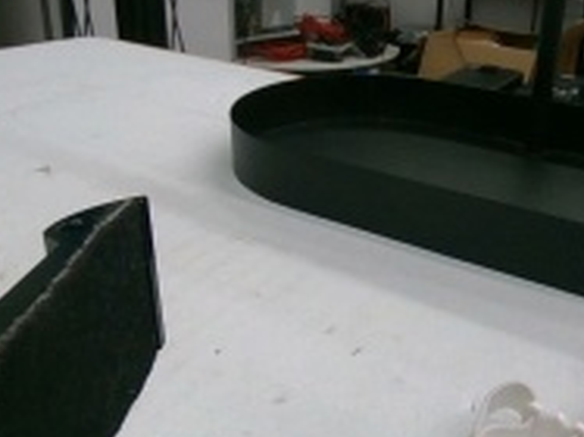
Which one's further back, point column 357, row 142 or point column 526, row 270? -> It would be point column 357, row 142.
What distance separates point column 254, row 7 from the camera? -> Around 123.3 inches.
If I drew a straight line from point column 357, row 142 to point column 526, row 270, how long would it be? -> 6.8 inches
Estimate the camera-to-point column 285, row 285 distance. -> 10.2 inches from the camera.
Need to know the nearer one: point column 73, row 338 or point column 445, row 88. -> That would be point column 73, row 338.
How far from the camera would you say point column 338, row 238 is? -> Depth: 11.5 inches.
